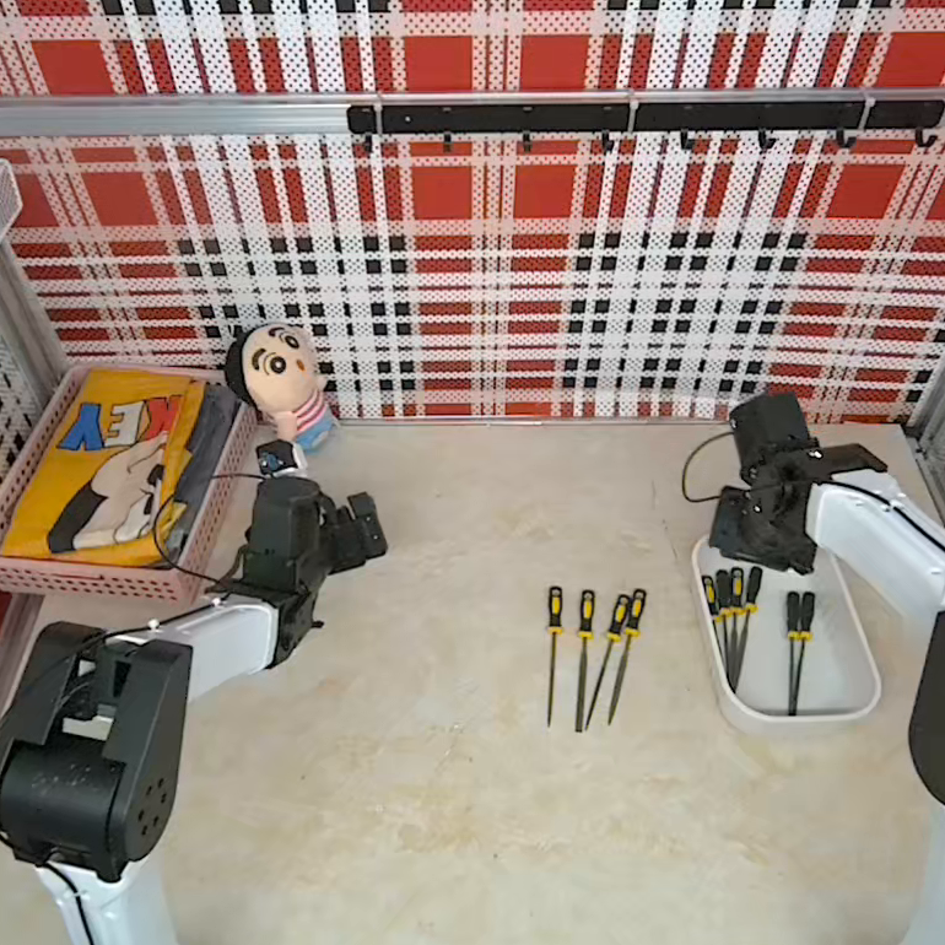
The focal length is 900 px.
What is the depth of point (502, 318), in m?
1.169
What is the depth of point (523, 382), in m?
1.257
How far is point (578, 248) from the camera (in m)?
1.084
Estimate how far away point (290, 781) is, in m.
0.921
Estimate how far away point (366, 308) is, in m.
1.153
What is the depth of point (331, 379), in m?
1.241
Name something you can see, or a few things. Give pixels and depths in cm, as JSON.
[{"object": "pink perforated basket", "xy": [113, 579], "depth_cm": 102.1}, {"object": "yellow printed folded cloth", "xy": [108, 481], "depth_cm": 108.7}, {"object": "cartoon boy plush doll", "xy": [273, 363], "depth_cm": 110.6}]
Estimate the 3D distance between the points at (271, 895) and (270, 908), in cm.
1.3
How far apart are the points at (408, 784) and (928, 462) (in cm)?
84.7
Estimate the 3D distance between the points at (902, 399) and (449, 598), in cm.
69.5
